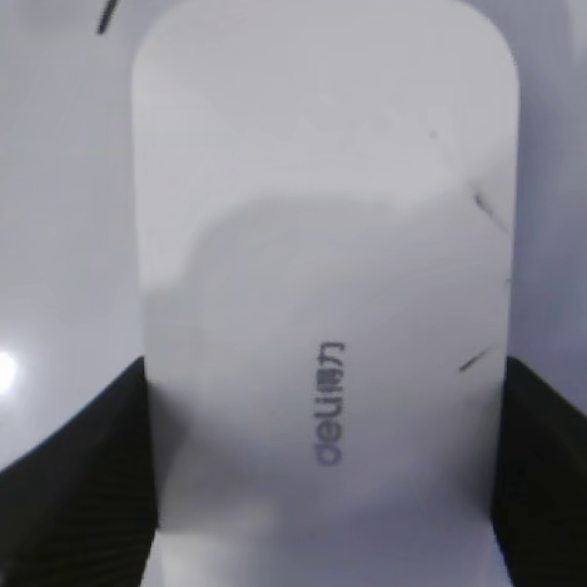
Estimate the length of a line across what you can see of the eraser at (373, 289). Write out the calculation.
Actual size ~ 5.9 cm
Endpoints: (140, 289), (510, 289)
Size in the image = 510 - 140 = 370 px
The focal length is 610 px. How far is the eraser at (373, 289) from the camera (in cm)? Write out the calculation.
Distance = focal length * actual size / size in the image = 610 * 5.9 / 370 = 9.7 cm
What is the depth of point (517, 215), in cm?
13.8
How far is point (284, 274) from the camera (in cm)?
9.6
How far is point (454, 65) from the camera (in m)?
0.09
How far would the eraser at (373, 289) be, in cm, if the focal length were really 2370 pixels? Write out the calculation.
Distance = focal length * actual size / size in the image = 2370 * 5.9 / 370 = 37.8 cm
